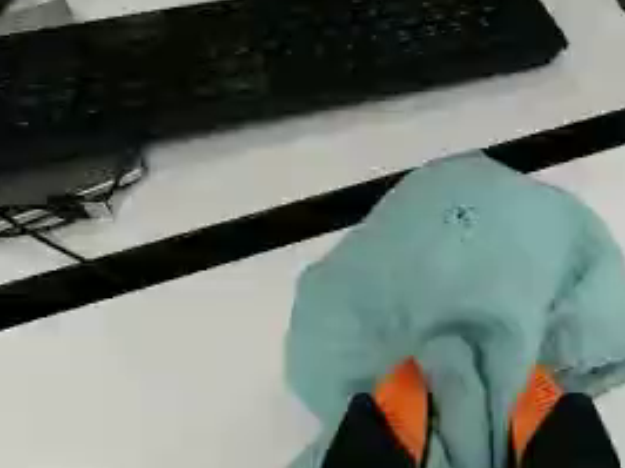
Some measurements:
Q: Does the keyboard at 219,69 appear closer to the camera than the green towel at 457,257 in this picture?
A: no
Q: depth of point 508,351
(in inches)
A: 4.7 in
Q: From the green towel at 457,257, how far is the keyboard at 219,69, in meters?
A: 0.295 m
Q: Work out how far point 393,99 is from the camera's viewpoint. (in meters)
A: 0.394 m
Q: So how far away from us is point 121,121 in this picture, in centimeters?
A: 38.8 cm
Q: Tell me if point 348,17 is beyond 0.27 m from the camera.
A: yes
